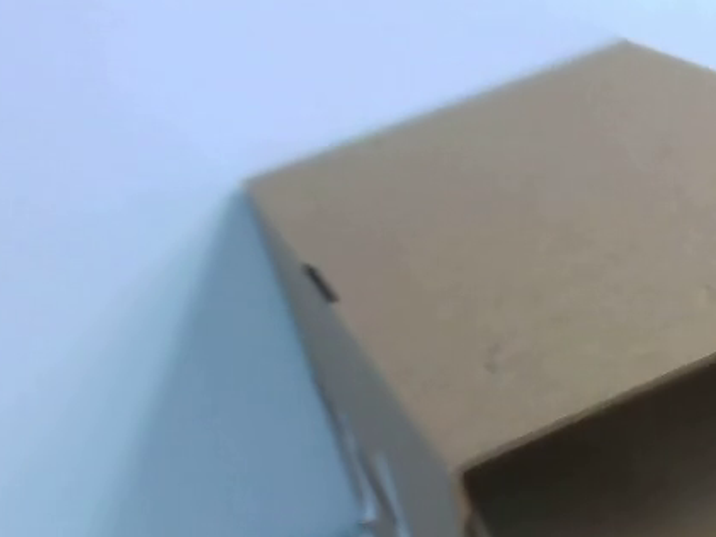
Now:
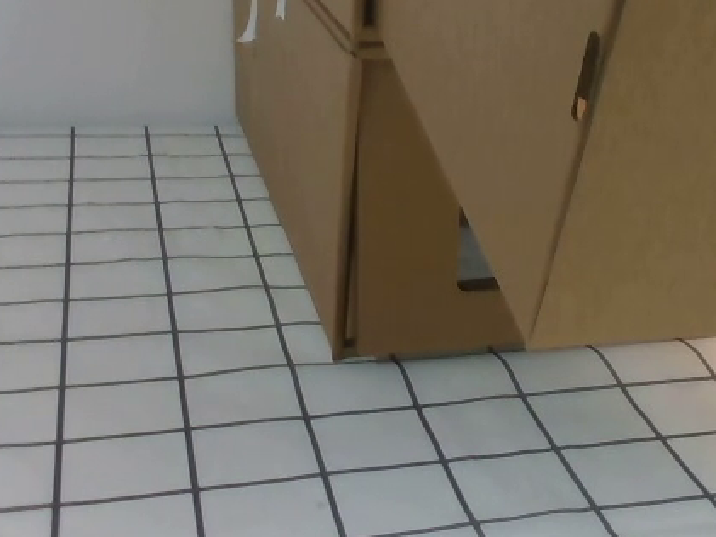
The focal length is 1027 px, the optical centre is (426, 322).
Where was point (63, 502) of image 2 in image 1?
out of view
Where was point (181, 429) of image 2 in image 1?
out of view
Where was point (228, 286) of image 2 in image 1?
out of view
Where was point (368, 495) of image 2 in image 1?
out of view
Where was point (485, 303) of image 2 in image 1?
out of view
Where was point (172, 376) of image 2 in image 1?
out of view
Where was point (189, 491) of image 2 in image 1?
out of view
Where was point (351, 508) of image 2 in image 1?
out of view
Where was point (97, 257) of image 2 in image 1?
out of view
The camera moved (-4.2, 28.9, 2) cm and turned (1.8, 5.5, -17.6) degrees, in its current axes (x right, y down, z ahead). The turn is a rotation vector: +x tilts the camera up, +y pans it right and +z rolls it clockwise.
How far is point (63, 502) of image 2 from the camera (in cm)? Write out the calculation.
In image 1: out of view, so can't triangulate
Estimated depth ≈ 35.6 cm
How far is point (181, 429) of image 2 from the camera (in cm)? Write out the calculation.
In image 1: out of view, so can't triangulate
Estimated depth ≈ 39.8 cm
